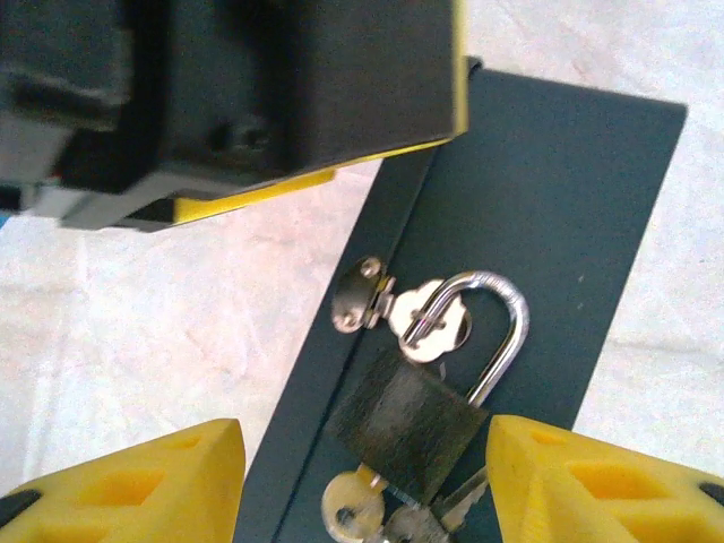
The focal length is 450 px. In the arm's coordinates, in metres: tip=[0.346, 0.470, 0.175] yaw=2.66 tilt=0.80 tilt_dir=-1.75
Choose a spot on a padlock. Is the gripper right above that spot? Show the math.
Padlock: pixel (408, 424)
Going straight down, the gripper lands at: (392, 433)
Gap right in the picture ≈ 0.004 m
Gap up in the picture ≈ 0.002 m
Picture right, in the arm's axes = (cos(yaw), sin(yaw)) = (cos(2.66), sin(2.66)) = (-0.886, 0.463)
Picture up, in the arm's axes = (-sin(yaw), cos(yaw)) = (-0.463, -0.886)
Move = gap right × picture right + gap up × picture up = 0.004 × (-0.886, 0.463) + 0.002 × (-0.463, -0.886) = (-0.004, 0.000) m
Goal = tip + move = (0.346, 0.470) + (-0.004, 0.000) = (0.342, 0.470) m
Distance to move = √((-0.004)² + 0.000²) = 0.004 m
Lined up (within 0.02 m)? 0.004 < 0.02, so yes
